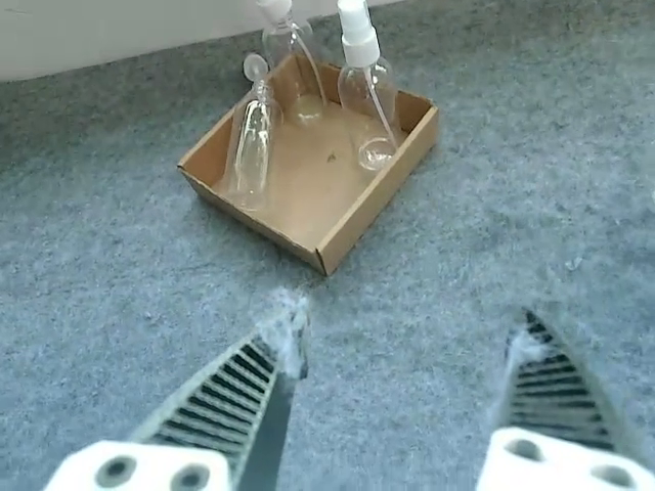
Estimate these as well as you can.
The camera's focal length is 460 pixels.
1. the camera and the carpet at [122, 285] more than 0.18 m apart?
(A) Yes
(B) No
A
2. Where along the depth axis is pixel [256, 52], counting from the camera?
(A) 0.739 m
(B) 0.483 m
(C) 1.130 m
B
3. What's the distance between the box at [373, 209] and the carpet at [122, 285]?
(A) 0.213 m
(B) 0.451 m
A
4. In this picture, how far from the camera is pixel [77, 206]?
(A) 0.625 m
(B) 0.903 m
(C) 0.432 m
C
